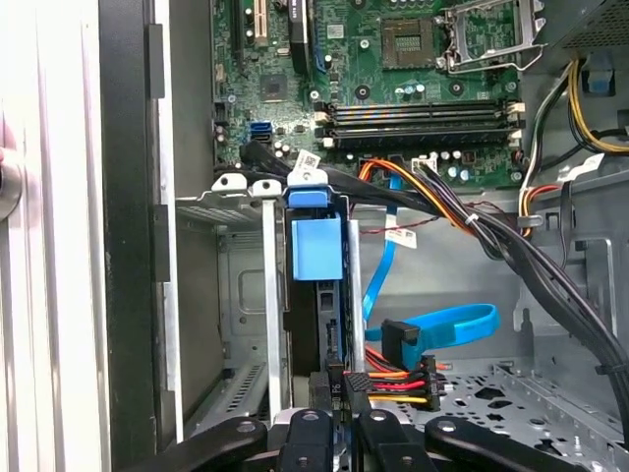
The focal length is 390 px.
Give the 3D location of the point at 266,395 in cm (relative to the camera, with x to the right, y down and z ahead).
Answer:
(-2.9, 9.8, 24.6)

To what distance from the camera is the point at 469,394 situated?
27.3 centimetres

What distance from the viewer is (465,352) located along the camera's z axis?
32.2 centimetres

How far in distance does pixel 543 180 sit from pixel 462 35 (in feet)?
0.434

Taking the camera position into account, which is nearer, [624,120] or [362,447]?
[362,447]

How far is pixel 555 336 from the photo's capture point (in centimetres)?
28.1

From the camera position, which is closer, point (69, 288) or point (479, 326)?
point (479, 326)

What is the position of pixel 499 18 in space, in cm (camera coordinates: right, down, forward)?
(15.0, -17.8, 30.8)

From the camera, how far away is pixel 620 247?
211mm

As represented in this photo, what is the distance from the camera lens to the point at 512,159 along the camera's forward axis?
1.000 feet

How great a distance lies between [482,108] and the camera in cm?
30.2

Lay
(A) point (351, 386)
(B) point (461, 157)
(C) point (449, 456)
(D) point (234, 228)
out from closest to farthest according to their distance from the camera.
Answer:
(C) point (449, 456) → (A) point (351, 386) → (B) point (461, 157) → (D) point (234, 228)

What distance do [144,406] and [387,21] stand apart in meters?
0.316

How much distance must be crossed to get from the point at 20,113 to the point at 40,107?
19 millimetres

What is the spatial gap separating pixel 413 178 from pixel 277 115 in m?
0.123

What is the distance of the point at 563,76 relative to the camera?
298 millimetres

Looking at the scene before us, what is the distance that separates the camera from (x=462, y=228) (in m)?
0.255
